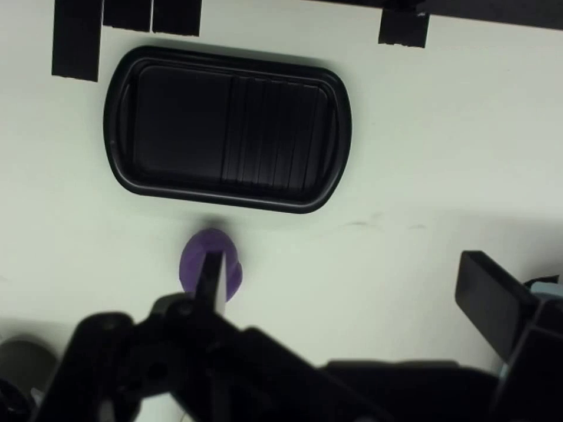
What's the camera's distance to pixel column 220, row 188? The depth is 18.8in.
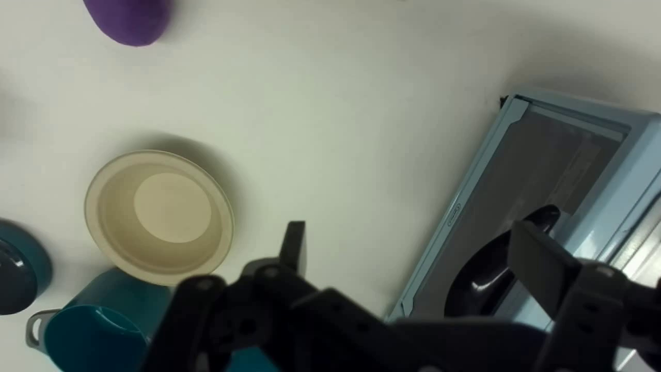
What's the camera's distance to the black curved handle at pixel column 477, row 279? The depth is 9.9in.
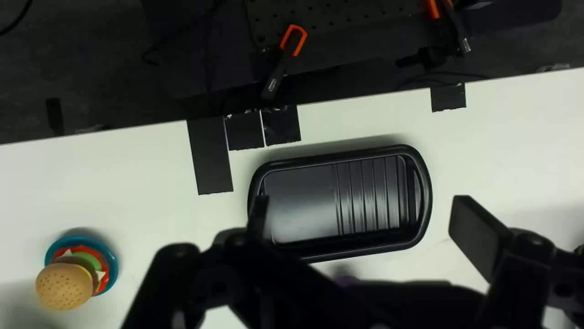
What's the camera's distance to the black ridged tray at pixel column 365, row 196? The depth is 19.4in.
